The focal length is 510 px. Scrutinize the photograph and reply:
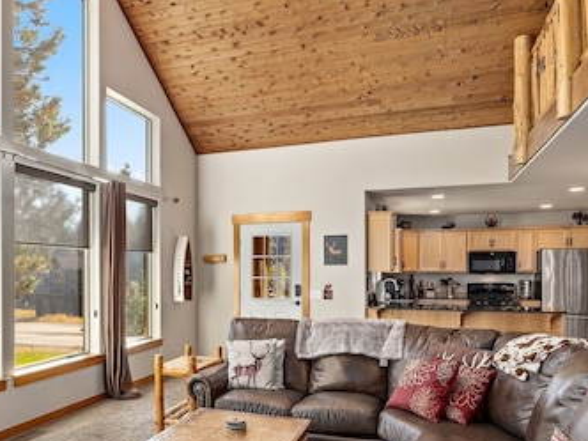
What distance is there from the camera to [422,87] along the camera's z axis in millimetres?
6415

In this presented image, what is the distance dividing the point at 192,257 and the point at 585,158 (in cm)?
461

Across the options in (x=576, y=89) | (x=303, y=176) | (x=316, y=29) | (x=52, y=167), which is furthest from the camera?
(x=303, y=176)

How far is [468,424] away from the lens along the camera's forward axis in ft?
10.5

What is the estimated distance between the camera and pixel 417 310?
7.11 meters

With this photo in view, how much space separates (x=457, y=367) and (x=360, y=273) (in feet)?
11.3

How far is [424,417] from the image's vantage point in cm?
328

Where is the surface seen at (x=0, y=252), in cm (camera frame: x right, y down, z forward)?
(-243, 25, 390)

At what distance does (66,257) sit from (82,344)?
3.11ft

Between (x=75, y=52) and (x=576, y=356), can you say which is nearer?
(x=576, y=356)

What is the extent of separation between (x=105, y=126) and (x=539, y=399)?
185 inches

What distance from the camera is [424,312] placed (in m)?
7.08

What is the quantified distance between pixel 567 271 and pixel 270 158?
3990 millimetres

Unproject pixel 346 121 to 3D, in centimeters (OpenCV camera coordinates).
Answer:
(60, -122, 691)

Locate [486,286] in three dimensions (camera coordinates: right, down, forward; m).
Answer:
(2.99, 1.10, 8.84)

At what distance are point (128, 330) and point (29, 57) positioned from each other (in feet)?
10.4

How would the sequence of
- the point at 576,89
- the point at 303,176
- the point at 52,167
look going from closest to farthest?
the point at 576,89 → the point at 52,167 → the point at 303,176

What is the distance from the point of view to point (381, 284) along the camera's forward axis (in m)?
8.34

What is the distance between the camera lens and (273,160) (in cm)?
740

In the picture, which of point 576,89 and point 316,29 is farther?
point 316,29

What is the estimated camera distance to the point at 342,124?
6.97 metres

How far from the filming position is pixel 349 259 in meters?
6.99

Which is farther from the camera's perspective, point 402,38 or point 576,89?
point 402,38
